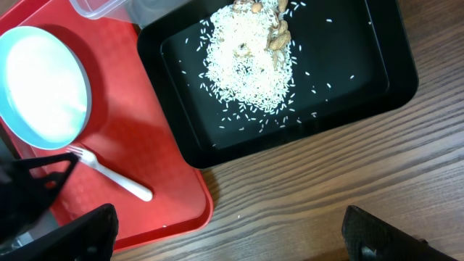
### How far forward along the tool axis does the pale blue bowl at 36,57 sit relative to the gripper's fingertips?
1) 49.4 centimetres 2) 10.8 centimetres 3) 17.9 centimetres 4) 29.7 centimetres
4) 29.7 centimetres

### how far is the black tray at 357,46 off the gripper line vertically in the hand cam
1) up 4.8 centimetres 2) down 4.8 centimetres
1) up 4.8 centimetres

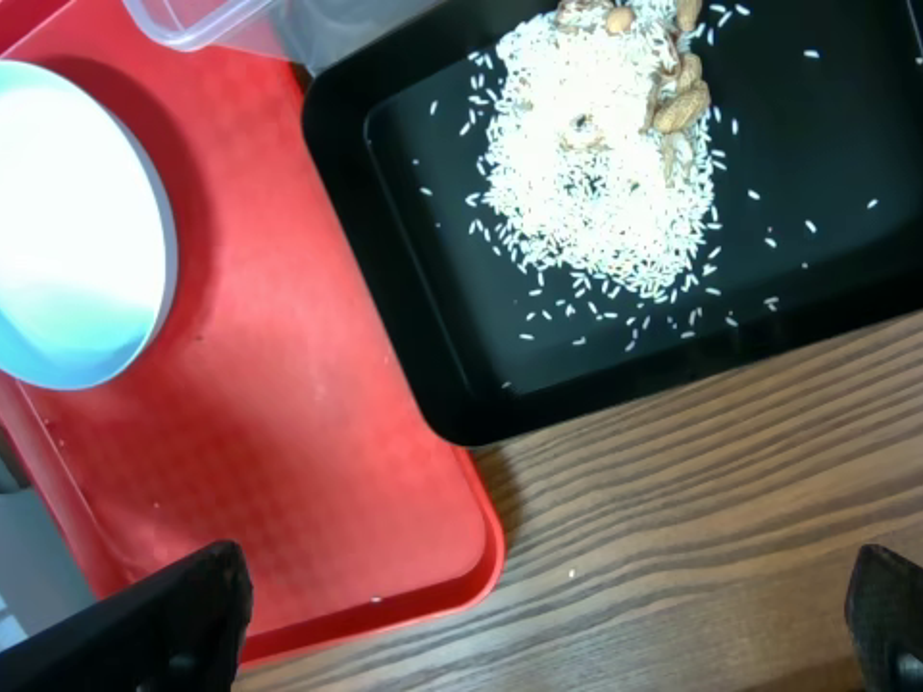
### How far forward along the tool axis does the black tray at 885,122 sit relative to the gripper's fingertips?
1) 20.9 centimetres 2) 13.2 centimetres
1) 20.9 centimetres

### how far is the black tray off the gripper line vertically in the hand cam
1) down 4.8 centimetres 2) up 4.8 centimetres
2) up 4.8 centimetres

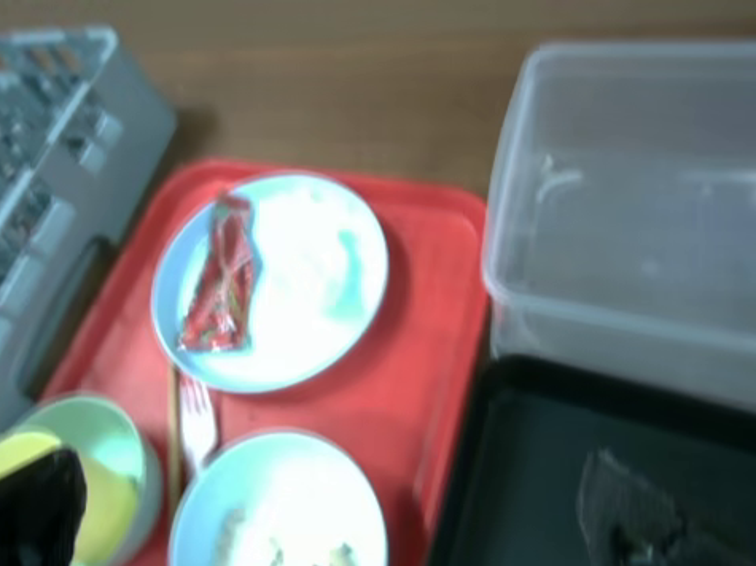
### How far forward along the tool axis does the black tray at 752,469 sit relative to the gripper's fingertips?
1) 14.0 centimetres 2) 19.7 centimetres 3) 9.9 centimetres
1) 14.0 centimetres

### how far is the plate at 284,477 off the gripper line vertically in the hand cam
1) down 16.4 centimetres 2) up 16.4 centimetres
1) down 16.4 centimetres

